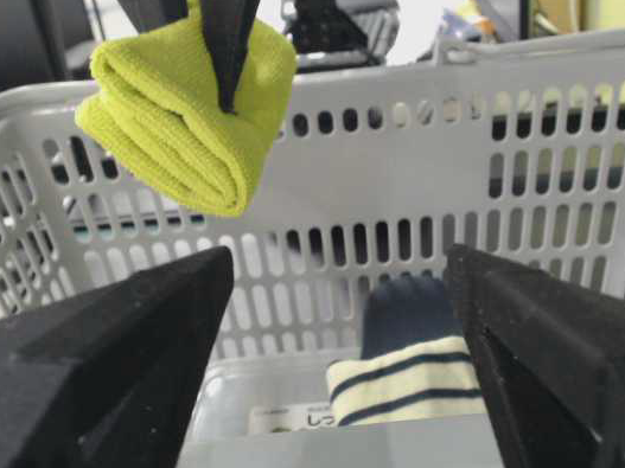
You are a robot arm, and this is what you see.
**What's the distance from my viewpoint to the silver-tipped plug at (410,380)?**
I can't spot any silver-tipped plug.

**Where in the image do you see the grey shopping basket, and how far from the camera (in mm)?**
(448,166), 503 mm

